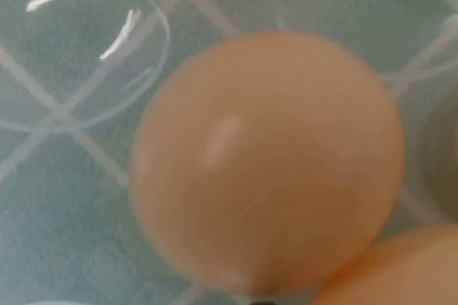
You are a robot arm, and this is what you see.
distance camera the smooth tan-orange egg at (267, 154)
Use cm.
9.8
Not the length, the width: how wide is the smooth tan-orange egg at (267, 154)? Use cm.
4.4
